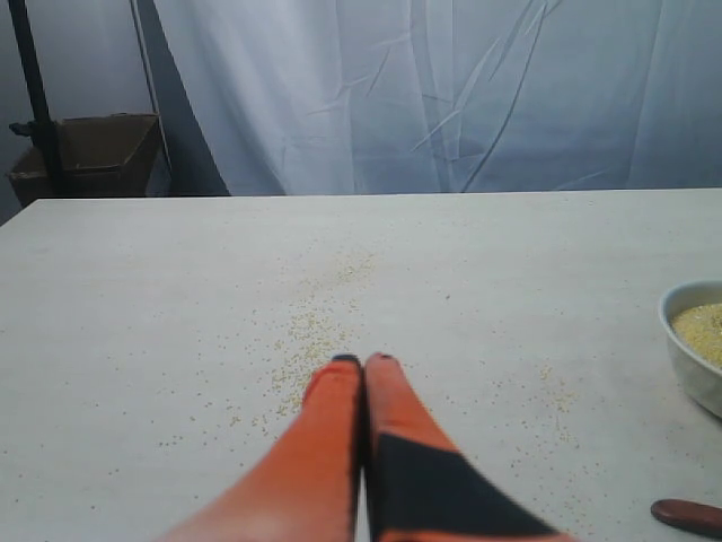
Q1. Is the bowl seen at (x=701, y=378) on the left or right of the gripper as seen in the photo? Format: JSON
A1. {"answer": "right"}

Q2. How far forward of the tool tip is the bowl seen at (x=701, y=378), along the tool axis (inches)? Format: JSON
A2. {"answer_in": 8.0}

